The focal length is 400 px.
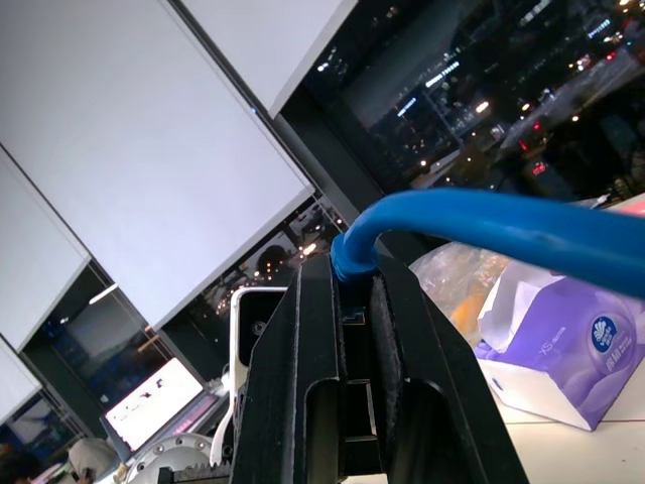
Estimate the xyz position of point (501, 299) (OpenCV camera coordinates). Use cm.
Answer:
(16.7, 5.2, 36.0)

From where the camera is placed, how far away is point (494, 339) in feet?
1.162

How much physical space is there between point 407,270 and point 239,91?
3.258 ft

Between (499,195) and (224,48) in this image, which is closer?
(499,195)

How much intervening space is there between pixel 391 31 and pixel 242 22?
37.1 cm

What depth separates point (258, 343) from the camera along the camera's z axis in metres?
0.069

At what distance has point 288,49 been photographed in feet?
2.900

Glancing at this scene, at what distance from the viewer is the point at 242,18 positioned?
892mm

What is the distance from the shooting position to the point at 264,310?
0.696 ft

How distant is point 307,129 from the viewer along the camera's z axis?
3.470 feet

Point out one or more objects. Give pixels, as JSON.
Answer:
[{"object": "blue Ethernet cable", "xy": [484, 227]}]

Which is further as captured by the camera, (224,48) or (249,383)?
(224,48)

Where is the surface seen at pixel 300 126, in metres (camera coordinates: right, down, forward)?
(-0.044, -0.303, 1.043)

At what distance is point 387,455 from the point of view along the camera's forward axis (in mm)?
70

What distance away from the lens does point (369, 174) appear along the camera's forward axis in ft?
3.802

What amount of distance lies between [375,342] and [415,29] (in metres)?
1.074

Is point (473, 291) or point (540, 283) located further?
point (473, 291)

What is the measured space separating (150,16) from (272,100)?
1.247 ft
